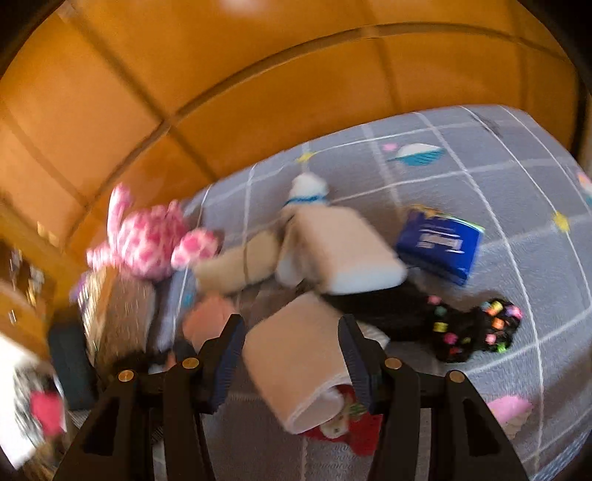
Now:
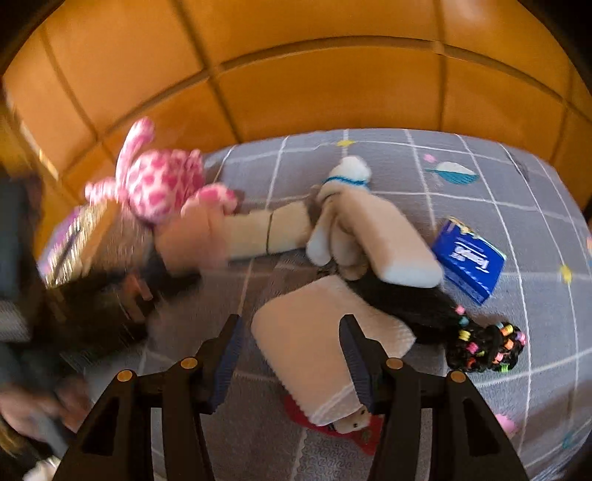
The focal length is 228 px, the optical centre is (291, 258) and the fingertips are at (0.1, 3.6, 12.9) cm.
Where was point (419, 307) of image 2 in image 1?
[388, 308]
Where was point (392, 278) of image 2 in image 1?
[346, 289]
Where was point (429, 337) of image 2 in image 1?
[407, 335]
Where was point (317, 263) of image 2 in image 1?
[289, 285]
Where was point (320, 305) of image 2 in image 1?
[299, 322]
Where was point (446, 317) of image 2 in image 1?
[421, 311]
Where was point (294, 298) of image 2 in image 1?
[275, 319]
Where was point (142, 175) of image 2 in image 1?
[129, 238]
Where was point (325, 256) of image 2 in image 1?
[295, 277]
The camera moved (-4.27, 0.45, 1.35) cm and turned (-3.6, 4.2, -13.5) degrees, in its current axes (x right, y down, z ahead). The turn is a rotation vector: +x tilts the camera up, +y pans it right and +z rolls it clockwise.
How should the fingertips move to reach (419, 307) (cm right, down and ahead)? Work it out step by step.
Match in image 1: (388, 308)
Lens distortion: too large to triangulate
Depth by eye ≈ 13.9 cm
Right of the camera ≈ 9.0 cm
Down from the camera ≈ 3.5 cm
Offset = (right, down, depth) - fingertips = (9.0, 3.5, 13.9) - (0.1, 3.6, 12.9) = (8.9, -0.1, 1.0) cm
If I closed now, would that point be between the fingertips? no
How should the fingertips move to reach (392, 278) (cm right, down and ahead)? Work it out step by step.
Match in image 1: (346, 289)
Lens distortion: too large to triangulate
Depth by eye ≈ 12.4 cm
Right of the camera ≈ 5.9 cm
Down from the camera ≈ 1.2 cm
Offset = (right, down, depth) - fingertips = (5.9, 1.2, 12.4) - (0.1, 3.6, 12.9) = (5.8, -2.4, -0.5) cm
If I closed now, would that point be between the fingertips? no
